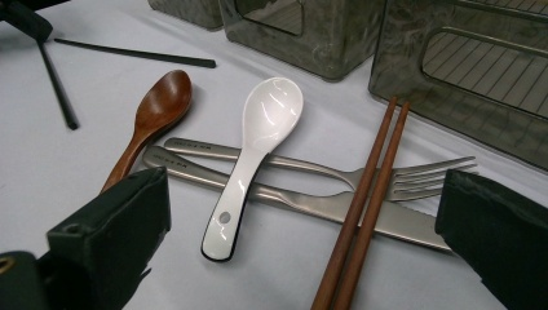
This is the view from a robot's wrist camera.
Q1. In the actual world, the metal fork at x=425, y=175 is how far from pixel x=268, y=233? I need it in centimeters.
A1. From the metal fork at x=425, y=175 to pixel x=268, y=233 it is 9.5 centimetres.

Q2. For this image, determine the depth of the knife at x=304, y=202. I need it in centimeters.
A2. The range from the camera to the knife at x=304, y=202 is 15.6 centimetres.

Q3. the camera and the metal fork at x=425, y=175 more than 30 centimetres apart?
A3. no

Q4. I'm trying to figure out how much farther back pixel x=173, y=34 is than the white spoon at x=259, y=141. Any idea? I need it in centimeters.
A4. Behind the white spoon at x=259, y=141, at a greater camera distance, sits pixel x=173, y=34, by 15.6 centimetres.

